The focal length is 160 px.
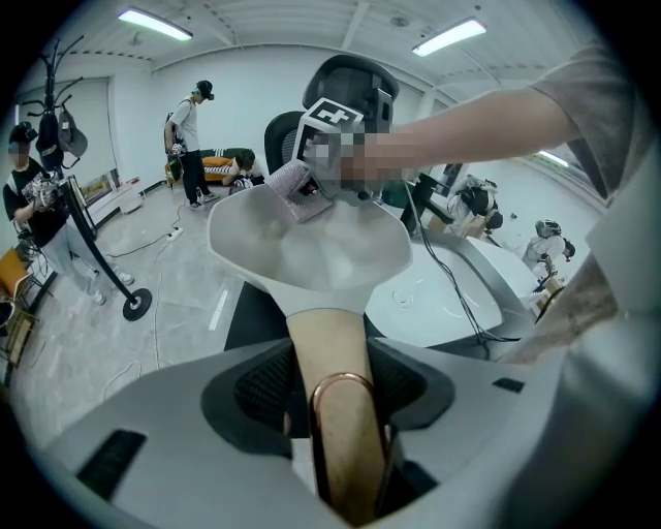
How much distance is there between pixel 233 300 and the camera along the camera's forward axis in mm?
1005

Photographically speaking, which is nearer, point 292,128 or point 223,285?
point 292,128

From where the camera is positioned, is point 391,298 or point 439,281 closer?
point 391,298

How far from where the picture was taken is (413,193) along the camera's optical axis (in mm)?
395

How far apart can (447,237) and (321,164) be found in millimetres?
596

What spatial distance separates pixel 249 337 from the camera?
0.558 ft

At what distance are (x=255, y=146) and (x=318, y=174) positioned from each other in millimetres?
3450

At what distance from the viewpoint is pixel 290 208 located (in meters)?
0.33

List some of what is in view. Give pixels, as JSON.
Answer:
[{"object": "cream pan", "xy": [310, 254]}]

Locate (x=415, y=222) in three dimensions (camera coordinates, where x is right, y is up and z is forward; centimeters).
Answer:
(25.9, 12.3, 43.0)

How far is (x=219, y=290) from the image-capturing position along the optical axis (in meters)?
1.02

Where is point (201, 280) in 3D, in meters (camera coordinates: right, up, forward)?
(-1.029, -0.139, 1.035)

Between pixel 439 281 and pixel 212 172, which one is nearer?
pixel 439 281

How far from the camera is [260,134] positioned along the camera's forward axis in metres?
2.33

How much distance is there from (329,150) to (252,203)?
0.18m

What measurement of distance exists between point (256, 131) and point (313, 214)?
3.38 metres

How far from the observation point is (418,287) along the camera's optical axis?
1.039ft

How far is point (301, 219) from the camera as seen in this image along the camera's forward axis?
13.24 inches
